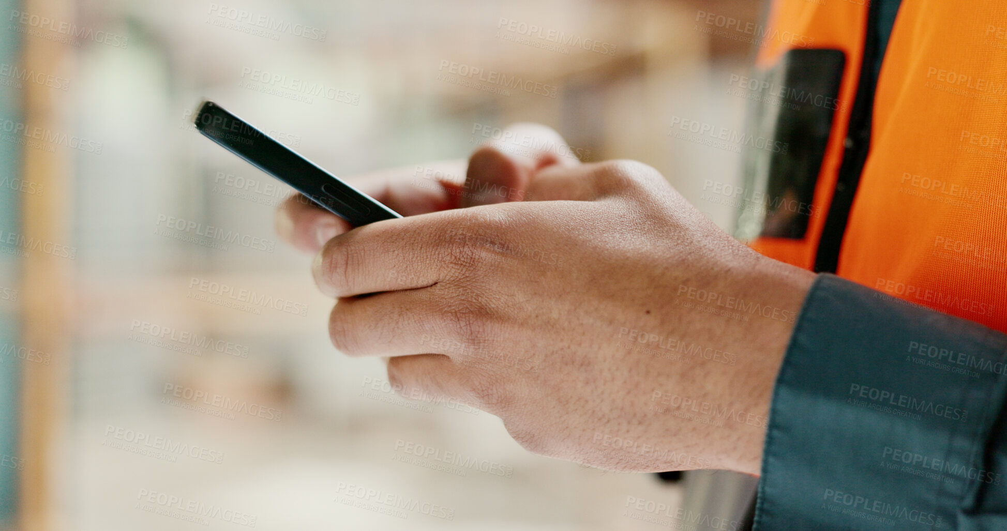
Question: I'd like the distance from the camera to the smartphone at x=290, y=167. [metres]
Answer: That's 0.226 m.

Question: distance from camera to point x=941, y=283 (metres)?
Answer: About 0.203 m.

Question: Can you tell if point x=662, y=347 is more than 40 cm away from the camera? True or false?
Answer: false

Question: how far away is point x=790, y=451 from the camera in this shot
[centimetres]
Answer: That's 17.8 cm.

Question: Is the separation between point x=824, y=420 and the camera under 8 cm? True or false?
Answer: false

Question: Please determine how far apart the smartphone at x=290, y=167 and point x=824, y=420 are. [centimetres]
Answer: Looks like 17.9 cm.

